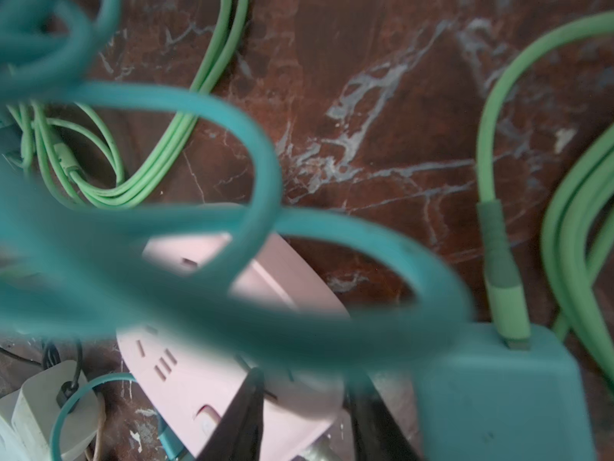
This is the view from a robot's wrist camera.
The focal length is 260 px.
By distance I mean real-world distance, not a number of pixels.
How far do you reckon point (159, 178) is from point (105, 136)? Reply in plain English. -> I'd say 3.9 centimeters.
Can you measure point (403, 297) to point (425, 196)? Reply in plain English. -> Just about 3.7 centimeters.
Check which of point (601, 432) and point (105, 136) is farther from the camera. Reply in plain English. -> That's point (105, 136).
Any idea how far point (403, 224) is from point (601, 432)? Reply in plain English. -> 8.8 centimeters or so.
